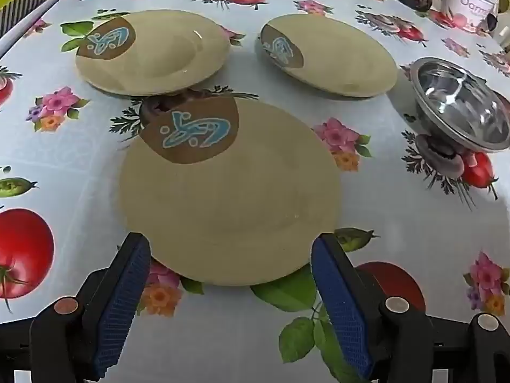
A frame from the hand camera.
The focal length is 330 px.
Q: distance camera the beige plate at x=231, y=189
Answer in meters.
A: 0.223 m
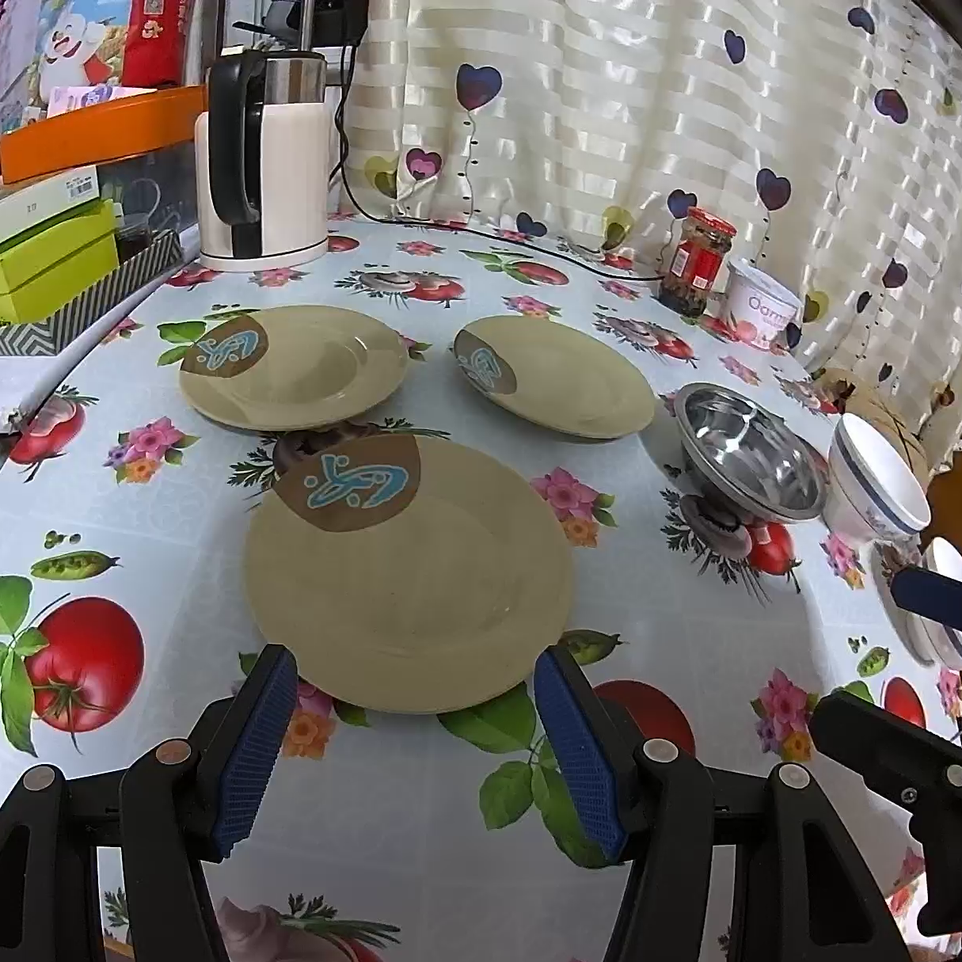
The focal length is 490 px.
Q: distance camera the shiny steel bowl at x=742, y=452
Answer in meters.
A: 0.298 m
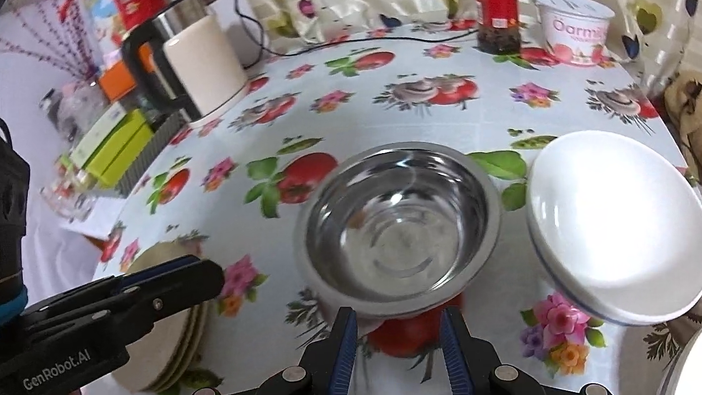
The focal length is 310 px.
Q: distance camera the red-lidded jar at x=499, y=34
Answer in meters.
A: 0.326 m
